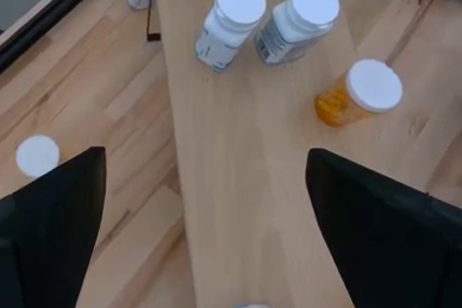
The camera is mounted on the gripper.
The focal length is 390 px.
(1) Checking: how far is the white bottle located at (236, 16) from my camera right now?
Solution: Close to 11.7 inches.
(2) Judging by the image, how wide do you think the white cap located at (373, 82) is?
Solution: Just about 1.8 inches.
(3) If I'm looking through this camera, how far away is the white cap located at (373, 82)?
Solution: I'd estimate 12.1 inches.
